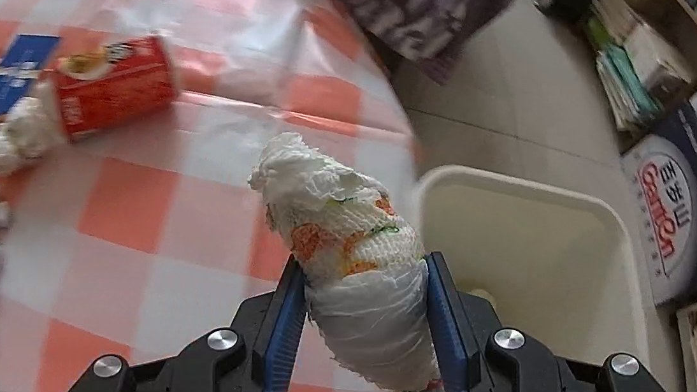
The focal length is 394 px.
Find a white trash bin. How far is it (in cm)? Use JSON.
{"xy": [617, 232], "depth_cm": 32.2}
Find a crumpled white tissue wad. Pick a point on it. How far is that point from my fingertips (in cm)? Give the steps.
Where the fingertips would meet: pixel (365, 273), depth ~ 13.1 cm
Crumpled white tissue wad: pixel (355, 252), depth ~ 10.4 cm
Ahead = object depth - fingertip depth = 10.4 - 13.1 = -2.7 cm
Right of the fingertips ~ -0.3 cm
Down from the fingertips ~ -1.3 cm
Straight-line distance = sqrt(ahead**2 + right**2 + down**2) = sqrt((-2.7)**2 + (-0.3)**2 + (-1.3)**2) = 3.0 cm
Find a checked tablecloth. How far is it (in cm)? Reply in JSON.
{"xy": [132, 219], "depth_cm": 21.3}
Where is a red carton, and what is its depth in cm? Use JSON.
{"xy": [119, 92], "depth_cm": 21.7}
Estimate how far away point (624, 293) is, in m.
0.293
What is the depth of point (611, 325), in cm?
29.9
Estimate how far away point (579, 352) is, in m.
0.330
